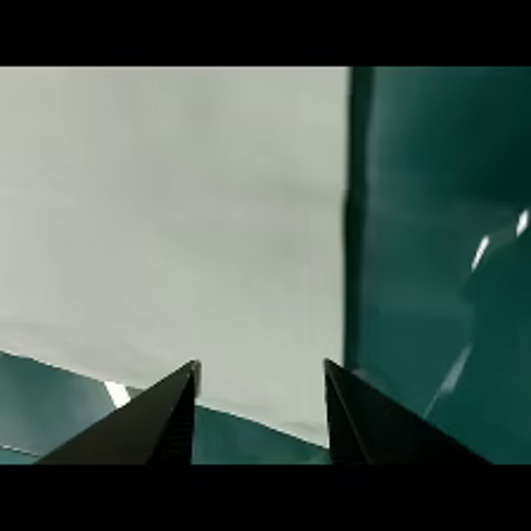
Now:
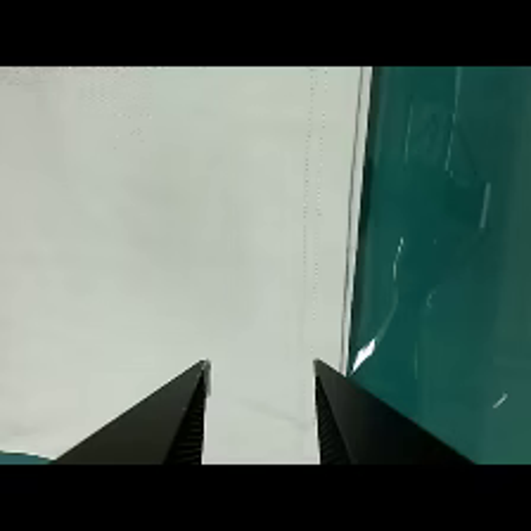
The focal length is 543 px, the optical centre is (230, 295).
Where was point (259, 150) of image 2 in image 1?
out of view
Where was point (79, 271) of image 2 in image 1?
[60, 180]
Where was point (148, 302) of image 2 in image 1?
[142, 208]
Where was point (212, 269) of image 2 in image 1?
[204, 154]
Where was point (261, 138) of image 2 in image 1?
out of view
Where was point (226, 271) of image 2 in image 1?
[222, 154]
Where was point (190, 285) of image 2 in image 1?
[185, 180]
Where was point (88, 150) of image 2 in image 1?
out of view
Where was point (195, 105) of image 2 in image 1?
out of view
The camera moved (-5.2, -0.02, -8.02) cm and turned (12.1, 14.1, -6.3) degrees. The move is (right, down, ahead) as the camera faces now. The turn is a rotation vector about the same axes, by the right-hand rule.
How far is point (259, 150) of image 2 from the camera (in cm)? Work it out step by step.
Same point in image 1: out of view, so can't triangulate
Depth ≈ 27.2 cm
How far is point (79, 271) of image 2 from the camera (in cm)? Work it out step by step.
Same point in image 1: (60, 180)
Lens distortion: small
Corrected for the turn = (60, 180) rotated by (-12.1, -14.1, 6.3) degrees = (-86, 263)
Shift in x = -86 − 79 = -165 px
Pixels from centre = -86 − 230 = -316 px
Depth = (focal length × move right − pixels from centre × move ahead) ÷ shift = (543 × (-5.2) − (-316) × (-8.02)) ÷ (-165) = (-2823.6 − 2534.32) ÷ (-165) = -5357.92 ÷ (-165) = 32.5 cm
